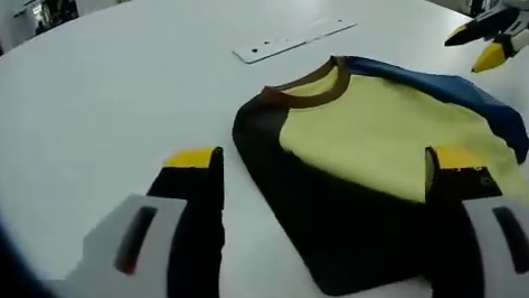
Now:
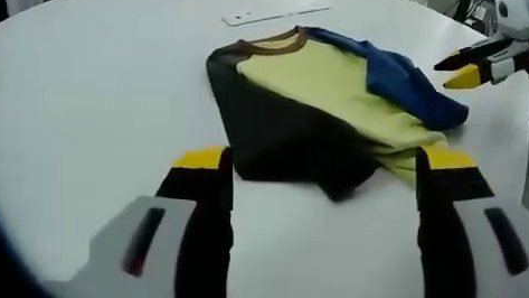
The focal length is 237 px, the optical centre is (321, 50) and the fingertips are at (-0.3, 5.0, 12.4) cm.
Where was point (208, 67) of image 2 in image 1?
[236, 141]
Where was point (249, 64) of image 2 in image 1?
[290, 126]
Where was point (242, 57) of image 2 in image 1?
[277, 114]
